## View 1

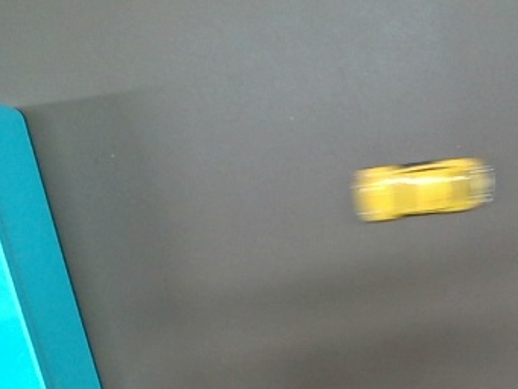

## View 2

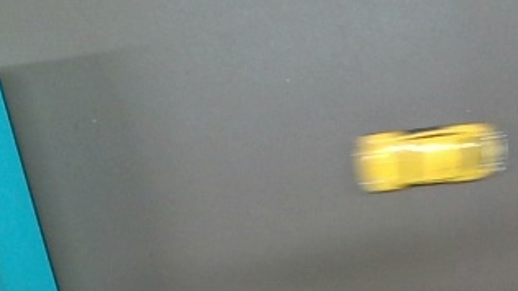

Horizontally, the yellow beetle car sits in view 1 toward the right.
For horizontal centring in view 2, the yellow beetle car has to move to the left.
